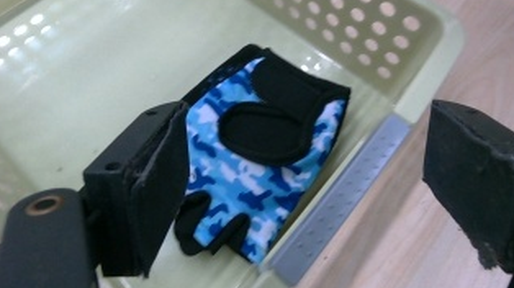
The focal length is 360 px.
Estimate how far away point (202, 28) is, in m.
0.27
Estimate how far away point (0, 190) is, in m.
0.17
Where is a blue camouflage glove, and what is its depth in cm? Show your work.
Location: (266, 112)
Edge pixels: (193, 254), (287, 62)
Size in pixels = sqrt((287 - 193)^2 + (254 - 62)^2) = 214 px
Physical size: about 12.1 cm
Distance from the camera = focal length * physical size / size in pixels = 360 * 12.1 / 214 = 20.4 cm
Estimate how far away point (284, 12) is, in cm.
26.0
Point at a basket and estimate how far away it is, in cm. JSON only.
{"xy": [97, 7], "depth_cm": 27.6}
